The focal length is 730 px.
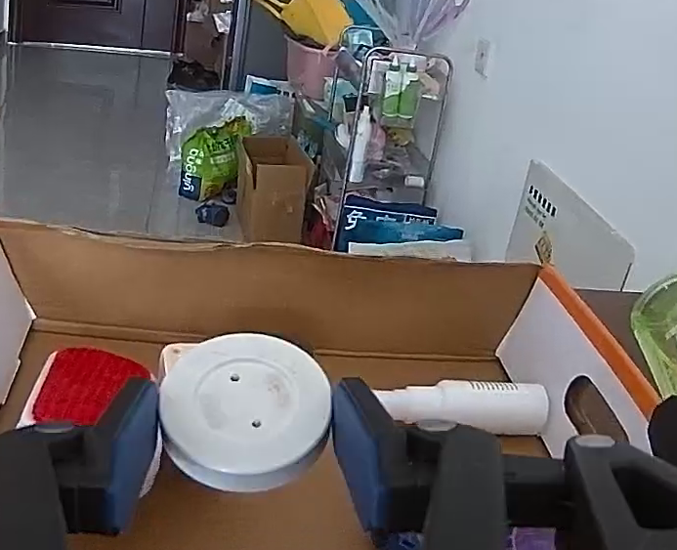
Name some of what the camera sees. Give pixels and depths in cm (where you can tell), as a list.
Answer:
- cardboard box (273,284): 40.4 cm
- white round disc (248,413): 14.3 cm
- white spray bottle (468,403)

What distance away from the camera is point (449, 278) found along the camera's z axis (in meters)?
0.422

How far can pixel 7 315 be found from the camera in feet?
1.172

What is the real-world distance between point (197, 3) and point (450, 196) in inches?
111.92

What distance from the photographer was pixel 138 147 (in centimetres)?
289.4

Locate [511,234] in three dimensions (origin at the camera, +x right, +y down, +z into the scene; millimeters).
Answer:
(370, -81, 1534)

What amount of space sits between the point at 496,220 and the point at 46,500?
1607 mm

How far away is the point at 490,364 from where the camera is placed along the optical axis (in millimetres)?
447

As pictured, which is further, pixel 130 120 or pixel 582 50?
pixel 130 120

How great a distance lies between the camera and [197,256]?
38.9 centimetres

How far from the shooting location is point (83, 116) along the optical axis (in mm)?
3119

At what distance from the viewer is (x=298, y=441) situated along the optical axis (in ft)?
0.457

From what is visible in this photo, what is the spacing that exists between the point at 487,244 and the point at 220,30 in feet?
7.870

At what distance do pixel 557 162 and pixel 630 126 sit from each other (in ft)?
0.804

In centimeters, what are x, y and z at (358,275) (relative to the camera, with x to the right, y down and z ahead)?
(1.1, 0.1, 41.2)

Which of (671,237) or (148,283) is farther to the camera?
(671,237)

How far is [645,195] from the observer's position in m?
1.098
